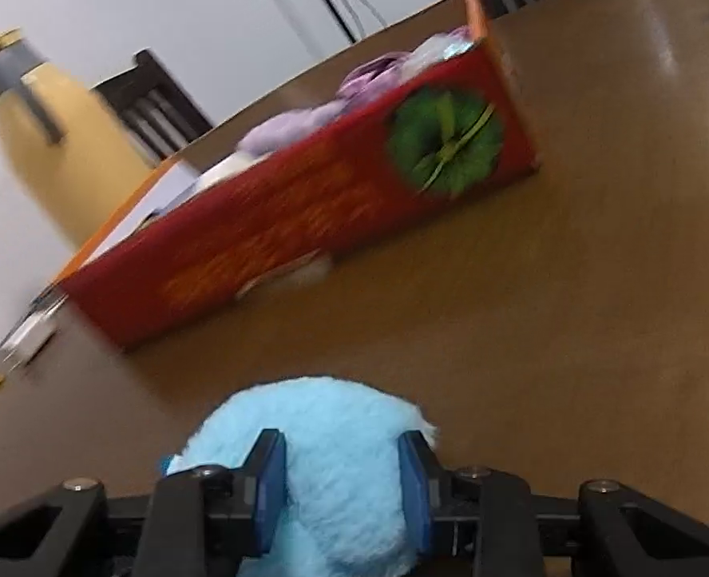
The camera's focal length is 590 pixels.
[request] the surface at 178,339 or the surface at 441,288 nearer to camera
[reply] The surface at 441,288.
[request] I need to know: is the surface at 338,567 over 0.2 m from the camera?
[reply] No
[request] How much further away from here is the surface at 132,370 than the surface at 477,221? Round it.
[reply] It's 0.10 m farther away.
[request] How far from the camera would you say the surface at 303,538 is? Round it.
[reply] Approximately 0.12 m.
[request] What's the distance from my viewpoint to the surface at 318,121? Round it.
[reply] Looks like 0.46 m.
[request] Estimate how far the surface at 338,567 lies from the surface at 178,339 in the physical scene. Round it.
[reply] ~0.27 m
